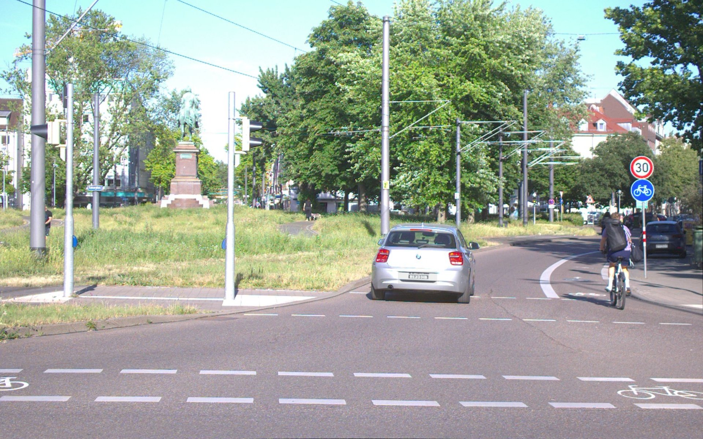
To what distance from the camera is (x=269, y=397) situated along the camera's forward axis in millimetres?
10018

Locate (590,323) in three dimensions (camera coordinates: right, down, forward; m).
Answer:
(3.65, 1.63, 18.95)

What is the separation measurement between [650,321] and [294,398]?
11231 millimetres

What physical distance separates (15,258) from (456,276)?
13460mm

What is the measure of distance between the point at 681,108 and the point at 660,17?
3806mm

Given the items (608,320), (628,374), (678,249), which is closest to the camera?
(628,374)

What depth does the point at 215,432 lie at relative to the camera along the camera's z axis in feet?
27.6

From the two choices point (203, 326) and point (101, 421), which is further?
point (203, 326)

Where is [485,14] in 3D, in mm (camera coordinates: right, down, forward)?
(8550, -12502, 78753)

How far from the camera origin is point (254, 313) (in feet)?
61.7

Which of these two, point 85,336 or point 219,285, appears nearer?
point 85,336

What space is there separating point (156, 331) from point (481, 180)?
64364 millimetres

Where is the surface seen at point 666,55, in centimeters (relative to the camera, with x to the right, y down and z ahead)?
(1064, -533, 4203)

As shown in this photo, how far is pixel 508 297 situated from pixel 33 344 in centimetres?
1281

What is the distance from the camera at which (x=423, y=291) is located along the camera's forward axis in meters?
21.4

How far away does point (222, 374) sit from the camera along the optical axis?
11.4m

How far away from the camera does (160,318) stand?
16.8 metres

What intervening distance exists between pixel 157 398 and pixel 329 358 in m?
3.38

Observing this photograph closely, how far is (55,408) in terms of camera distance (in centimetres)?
929

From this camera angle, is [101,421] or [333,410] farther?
[333,410]

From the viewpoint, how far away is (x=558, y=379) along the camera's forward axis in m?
11.8

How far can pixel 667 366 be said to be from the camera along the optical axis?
13142 millimetres

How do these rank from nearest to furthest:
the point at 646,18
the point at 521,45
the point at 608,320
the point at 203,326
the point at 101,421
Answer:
the point at 101,421 < the point at 203,326 < the point at 608,320 < the point at 646,18 < the point at 521,45
